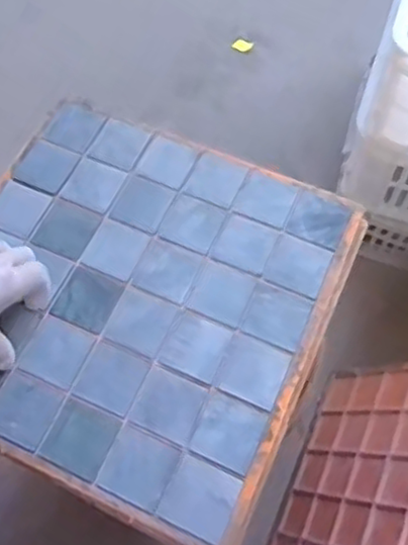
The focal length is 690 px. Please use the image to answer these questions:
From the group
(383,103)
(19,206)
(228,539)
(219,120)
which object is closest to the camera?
(228,539)

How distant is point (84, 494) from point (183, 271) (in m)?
0.20

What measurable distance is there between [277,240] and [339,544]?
337 millimetres

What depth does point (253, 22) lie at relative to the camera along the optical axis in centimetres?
123.5

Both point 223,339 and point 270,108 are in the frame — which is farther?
point 270,108

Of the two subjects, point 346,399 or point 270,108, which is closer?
point 346,399

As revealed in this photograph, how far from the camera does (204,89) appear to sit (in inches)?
46.27

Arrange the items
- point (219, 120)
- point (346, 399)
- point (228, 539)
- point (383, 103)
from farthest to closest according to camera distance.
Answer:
point (219, 120) → point (346, 399) → point (383, 103) → point (228, 539)

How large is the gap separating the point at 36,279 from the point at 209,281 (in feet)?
0.48

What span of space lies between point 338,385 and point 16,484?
42.8cm

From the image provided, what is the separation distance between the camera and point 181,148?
2.219 ft

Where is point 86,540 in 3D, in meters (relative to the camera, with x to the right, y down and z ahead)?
(-0.139, 0.314, 0.856)

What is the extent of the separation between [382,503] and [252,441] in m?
0.25

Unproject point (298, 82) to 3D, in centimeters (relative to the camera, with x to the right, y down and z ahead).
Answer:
(16.6, -33.4, 118.0)

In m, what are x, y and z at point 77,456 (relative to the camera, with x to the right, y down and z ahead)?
(-0.098, 0.140, 0.551)

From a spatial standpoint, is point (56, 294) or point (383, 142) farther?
point (383, 142)

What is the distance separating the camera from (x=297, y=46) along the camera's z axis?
47.62 inches

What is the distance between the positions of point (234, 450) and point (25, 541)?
0.44 metres

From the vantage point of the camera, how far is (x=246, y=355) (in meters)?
0.58

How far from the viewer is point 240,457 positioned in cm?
54.1

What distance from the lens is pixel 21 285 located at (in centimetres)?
55.6

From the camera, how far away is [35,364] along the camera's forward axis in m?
0.58

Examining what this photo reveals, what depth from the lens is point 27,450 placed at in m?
0.55
